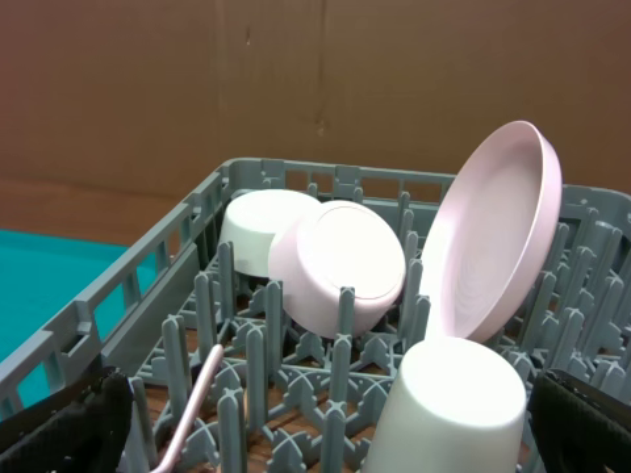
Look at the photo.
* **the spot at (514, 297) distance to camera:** 24.5 centimeters
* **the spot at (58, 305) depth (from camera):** 41.5 centimeters
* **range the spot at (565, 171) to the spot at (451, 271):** 28.2 centimeters
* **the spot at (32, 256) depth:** 49.6 centimeters
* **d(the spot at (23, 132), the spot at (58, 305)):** 44.1 centimeters
